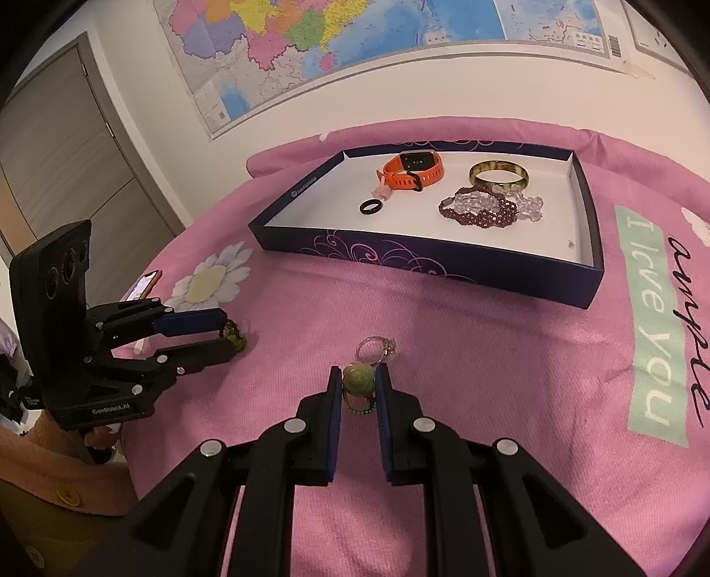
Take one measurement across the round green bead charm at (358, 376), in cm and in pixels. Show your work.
Physical size ≈ 1.6 cm
Endpoints: (358, 361), (358, 396)
Size in the image = 396 - 361 = 35 px
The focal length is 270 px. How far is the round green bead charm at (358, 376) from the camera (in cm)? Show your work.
Distance from the camera = focal length · physical size / size in the image = 270 · 1.6 / 35 = 12.3 cm
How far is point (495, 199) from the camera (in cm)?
17.9
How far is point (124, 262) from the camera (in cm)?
99.5
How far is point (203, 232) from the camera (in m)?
0.405
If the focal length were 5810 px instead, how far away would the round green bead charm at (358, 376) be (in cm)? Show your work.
Distance from the camera = focal length · physical size / size in the image = 5810 · 1.6 / 35 = 265.6 cm
